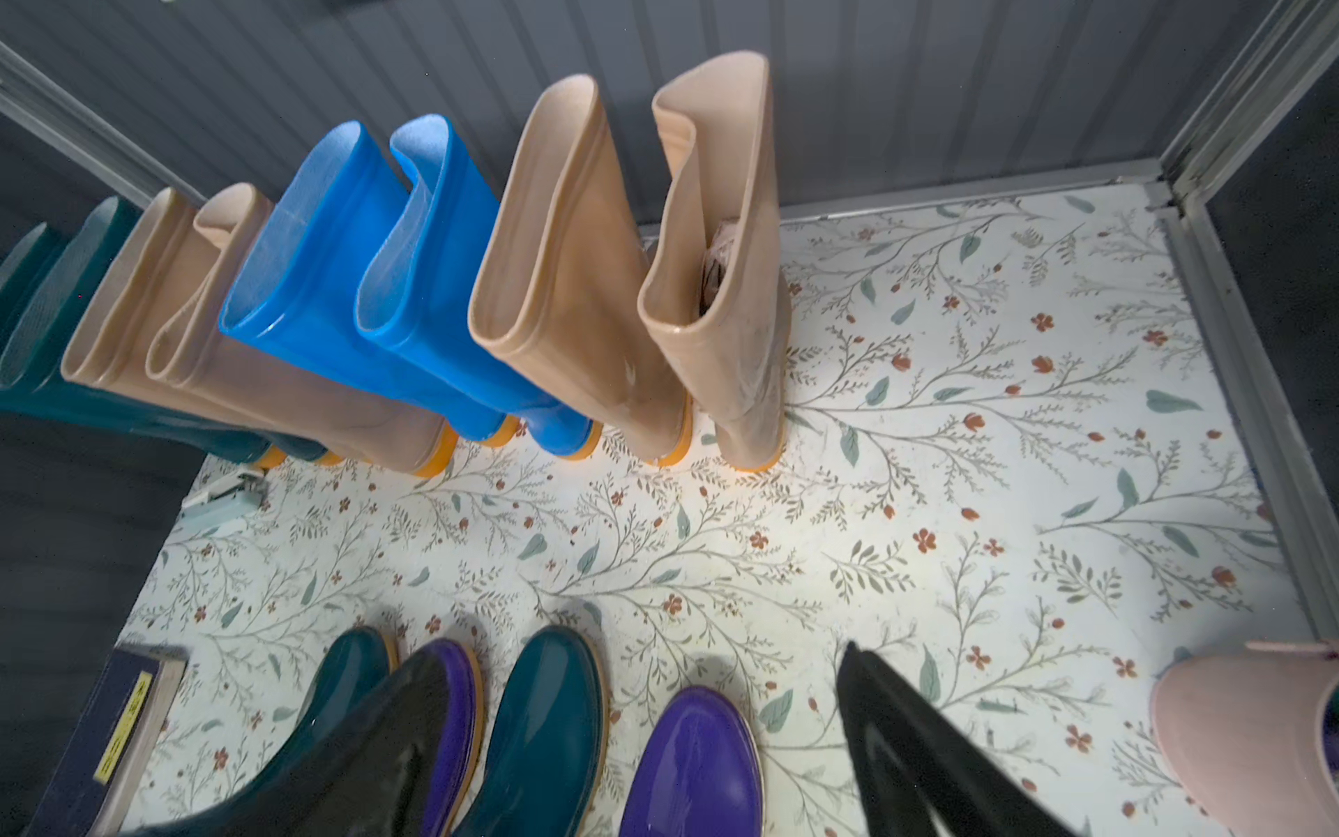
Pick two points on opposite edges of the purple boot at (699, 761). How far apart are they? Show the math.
Physical size: about 8.3 cm
Edges: (640, 761), (758, 761)
Size in pixels = 758 - 640 = 118 px
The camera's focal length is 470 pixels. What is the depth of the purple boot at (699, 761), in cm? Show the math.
Distance = focal length * physical size / size in pixels = 470 * 8.3 / 118 = 33.1 cm
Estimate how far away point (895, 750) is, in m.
0.08
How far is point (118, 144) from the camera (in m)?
0.60
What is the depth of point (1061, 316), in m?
0.41
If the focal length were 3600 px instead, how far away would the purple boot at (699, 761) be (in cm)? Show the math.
Distance = focal length * physical size / size in pixels = 3600 * 8.3 / 118 = 253.2 cm
